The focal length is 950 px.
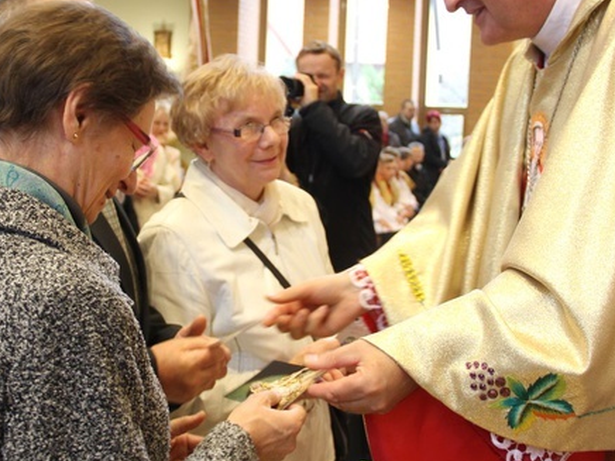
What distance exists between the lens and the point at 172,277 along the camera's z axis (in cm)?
215

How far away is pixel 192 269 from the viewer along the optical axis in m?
2.16

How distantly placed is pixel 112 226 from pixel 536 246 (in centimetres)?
88

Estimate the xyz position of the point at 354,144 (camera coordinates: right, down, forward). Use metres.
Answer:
(0.20, -0.36, 4.01)

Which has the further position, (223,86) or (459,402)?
(223,86)

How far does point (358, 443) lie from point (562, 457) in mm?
2656

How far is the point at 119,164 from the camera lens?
4.24 ft

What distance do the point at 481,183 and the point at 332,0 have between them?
14088 millimetres

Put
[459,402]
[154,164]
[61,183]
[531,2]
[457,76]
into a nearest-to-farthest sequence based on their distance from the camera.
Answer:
[61,183] → [459,402] → [531,2] → [154,164] → [457,76]

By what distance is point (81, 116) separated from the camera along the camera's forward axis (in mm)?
1218

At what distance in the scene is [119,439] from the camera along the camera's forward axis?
42.0 inches

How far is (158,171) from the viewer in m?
4.40

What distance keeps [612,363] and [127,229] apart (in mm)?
1041

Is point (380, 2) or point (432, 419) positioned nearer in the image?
point (432, 419)

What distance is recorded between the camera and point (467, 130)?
15230 millimetres

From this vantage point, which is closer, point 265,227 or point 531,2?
point 531,2

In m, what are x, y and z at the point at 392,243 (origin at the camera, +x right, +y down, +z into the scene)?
(0.17, 0.02, 1.92)

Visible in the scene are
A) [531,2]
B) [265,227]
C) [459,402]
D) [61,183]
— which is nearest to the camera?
[61,183]

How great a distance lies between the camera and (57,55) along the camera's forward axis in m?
1.19

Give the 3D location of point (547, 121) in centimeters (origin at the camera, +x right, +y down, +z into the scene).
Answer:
(45, -21, 183)

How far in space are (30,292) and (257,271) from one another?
1.20 metres

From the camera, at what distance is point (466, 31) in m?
15.6

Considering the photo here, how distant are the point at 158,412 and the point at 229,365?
101 cm
